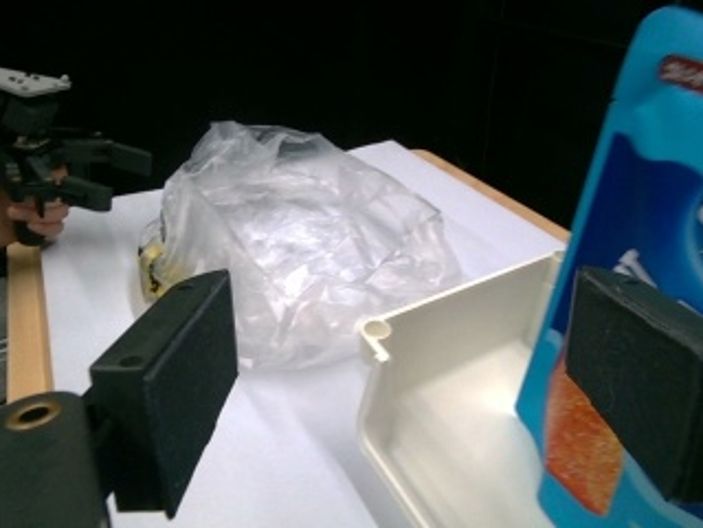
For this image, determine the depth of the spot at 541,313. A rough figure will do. 389 mm
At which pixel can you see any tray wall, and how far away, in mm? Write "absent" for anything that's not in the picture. 447,320, 338 mm
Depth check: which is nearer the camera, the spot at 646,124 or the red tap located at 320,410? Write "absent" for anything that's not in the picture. absent
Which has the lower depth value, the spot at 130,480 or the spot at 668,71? the spot at 130,480
